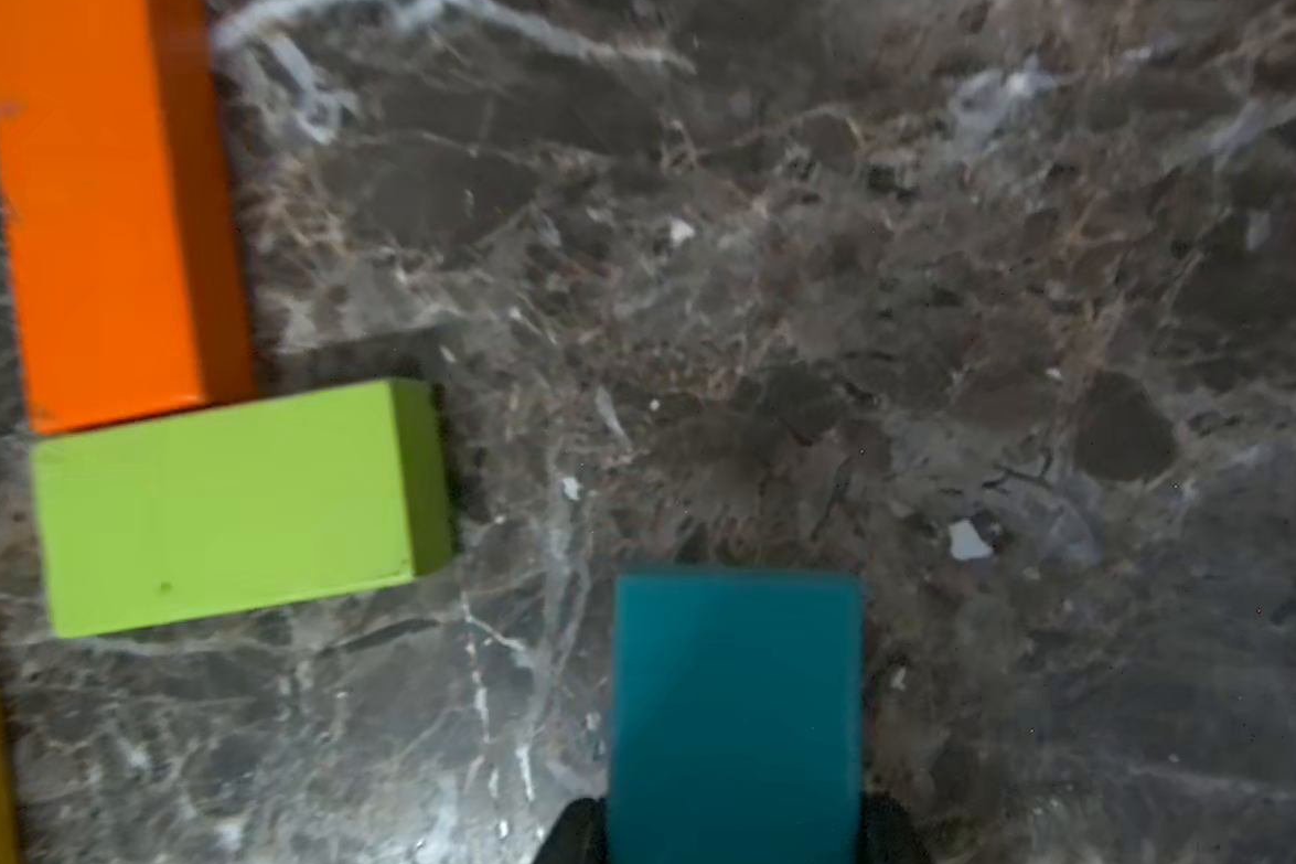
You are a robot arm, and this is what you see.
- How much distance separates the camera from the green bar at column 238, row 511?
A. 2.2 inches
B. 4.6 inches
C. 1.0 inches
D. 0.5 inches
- B
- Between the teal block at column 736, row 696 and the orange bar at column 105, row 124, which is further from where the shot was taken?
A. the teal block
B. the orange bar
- B
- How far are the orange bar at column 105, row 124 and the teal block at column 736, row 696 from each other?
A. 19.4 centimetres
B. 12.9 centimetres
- B
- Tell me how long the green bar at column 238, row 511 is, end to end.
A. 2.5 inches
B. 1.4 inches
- A
